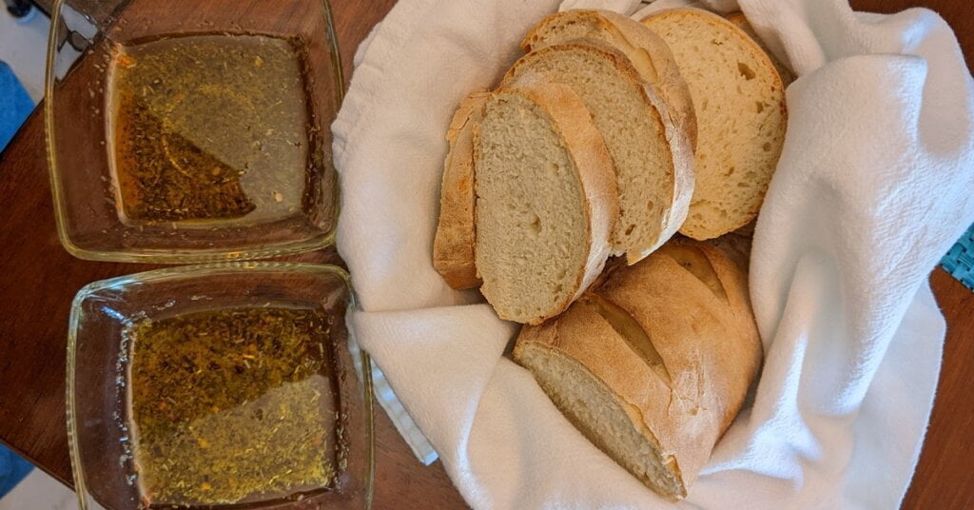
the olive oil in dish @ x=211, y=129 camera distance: 0.422 metres
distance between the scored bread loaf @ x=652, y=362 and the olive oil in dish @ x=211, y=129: 0.245 metres
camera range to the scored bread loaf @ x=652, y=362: 0.409 metres
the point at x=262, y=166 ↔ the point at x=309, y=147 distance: 0.026 metres
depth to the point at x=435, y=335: 0.412 metres
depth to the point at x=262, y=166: 0.430 metres
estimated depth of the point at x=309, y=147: 0.435 metres
